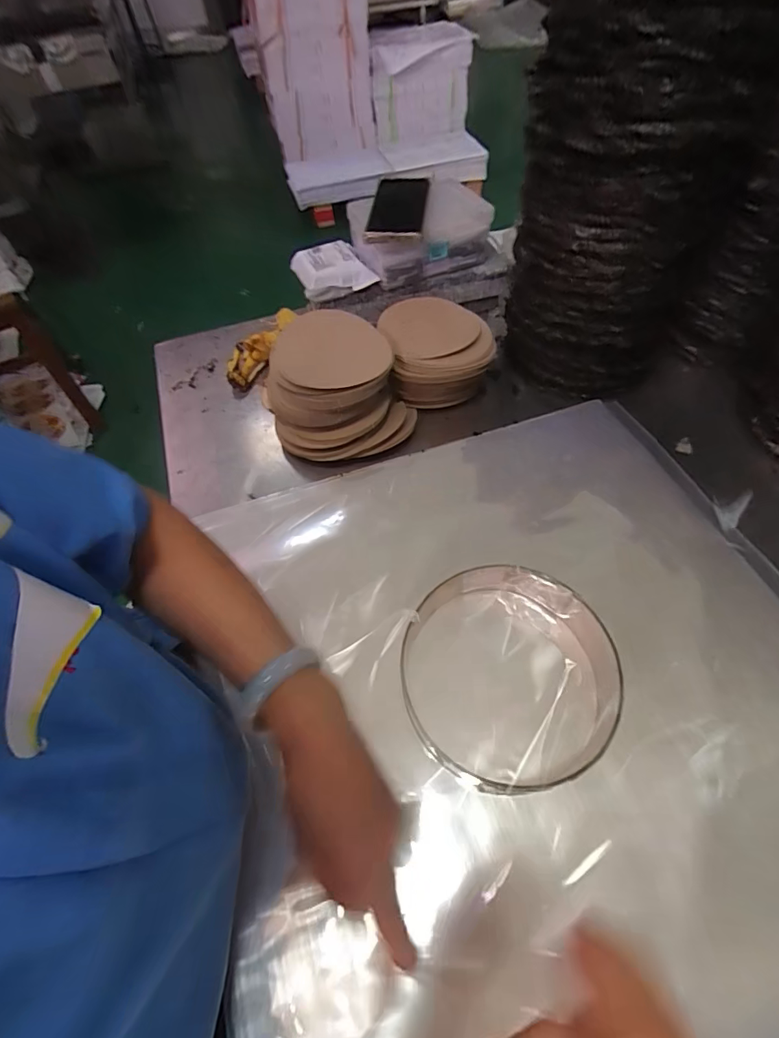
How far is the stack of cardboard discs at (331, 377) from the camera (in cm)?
56.8
